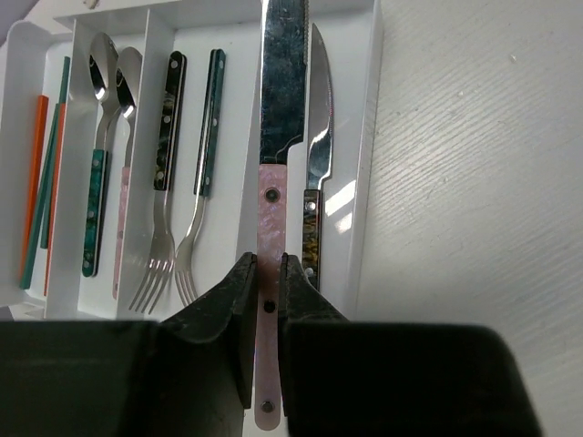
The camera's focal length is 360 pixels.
Judging from the image, how far is the spot at (x=289, y=220) from the pink-handled knife at (x=271, y=209)? I need it in millimeters. Answer: ~123mm
Compared with the pink-handled knife at (x=271, y=209), is the dark-handled knife at (x=313, y=181) closer to the camera? (yes/no) Answer: No
Taking depth into account, what's the distance between the dark-handled knife at (x=313, y=181) and the spot at (x=72, y=95)? I need it in millimeters. Answer: Just about 225mm.
Depth to the spot at (x=206, y=25), please. I need it in millimeters. Answer: About 286mm from the camera.
If you measured from the camera, would the spot at (x=72, y=95) or the spot at (x=549, y=338) be closer? Answer: Going with the spot at (x=549, y=338).
